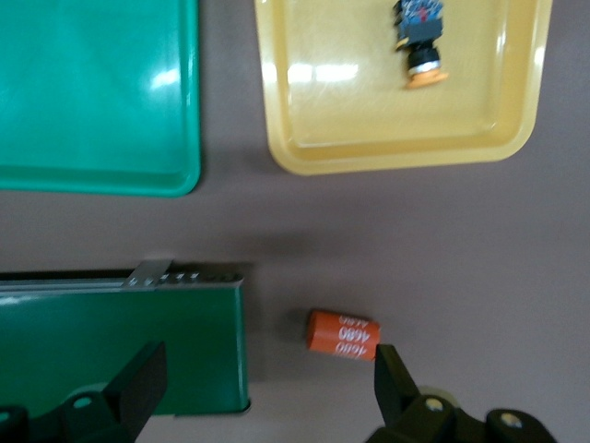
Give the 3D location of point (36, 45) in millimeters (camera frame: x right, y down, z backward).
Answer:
(-244, -166, -331)

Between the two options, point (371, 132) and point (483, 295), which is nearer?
point (371, 132)

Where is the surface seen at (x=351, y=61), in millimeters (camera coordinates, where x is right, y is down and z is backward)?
(54, -160, -351)

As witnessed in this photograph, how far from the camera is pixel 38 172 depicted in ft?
1.171

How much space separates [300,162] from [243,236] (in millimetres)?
107

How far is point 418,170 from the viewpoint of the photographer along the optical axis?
38.7 centimetres

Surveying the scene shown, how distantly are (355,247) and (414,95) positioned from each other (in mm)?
174

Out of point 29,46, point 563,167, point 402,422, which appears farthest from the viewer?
point 563,167

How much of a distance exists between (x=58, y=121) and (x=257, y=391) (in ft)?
1.266

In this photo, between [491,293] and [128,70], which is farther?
[491,293]

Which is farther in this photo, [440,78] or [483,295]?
[483,295]

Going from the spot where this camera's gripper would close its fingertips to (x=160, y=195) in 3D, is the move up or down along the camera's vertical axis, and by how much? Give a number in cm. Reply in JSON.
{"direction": "up", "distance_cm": 8.8}

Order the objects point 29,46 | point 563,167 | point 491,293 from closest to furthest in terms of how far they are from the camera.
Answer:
point 29,46 < point 563,167 < point 491,293

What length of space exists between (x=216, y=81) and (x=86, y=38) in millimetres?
125

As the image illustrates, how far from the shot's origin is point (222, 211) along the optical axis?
38.8cm

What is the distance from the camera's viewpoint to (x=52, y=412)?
0.103m

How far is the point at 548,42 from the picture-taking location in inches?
14.04

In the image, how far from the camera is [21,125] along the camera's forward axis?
35.0 centimetres

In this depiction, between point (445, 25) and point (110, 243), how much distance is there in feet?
1.362

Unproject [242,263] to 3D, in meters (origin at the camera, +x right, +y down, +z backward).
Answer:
(-0.062, 0.046, -0.407)

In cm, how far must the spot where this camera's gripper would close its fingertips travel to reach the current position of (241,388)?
25.1

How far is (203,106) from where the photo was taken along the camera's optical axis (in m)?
0.356

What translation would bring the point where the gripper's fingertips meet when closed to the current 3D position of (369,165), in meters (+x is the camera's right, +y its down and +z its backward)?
(0.083, -0.118, -0.196)

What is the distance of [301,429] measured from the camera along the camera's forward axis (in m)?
0.484

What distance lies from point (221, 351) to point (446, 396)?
321 millimetres

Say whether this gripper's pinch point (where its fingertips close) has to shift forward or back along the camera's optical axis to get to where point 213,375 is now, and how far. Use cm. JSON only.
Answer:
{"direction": "forward", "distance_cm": 20.6}

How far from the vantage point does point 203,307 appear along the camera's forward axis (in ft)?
1.137
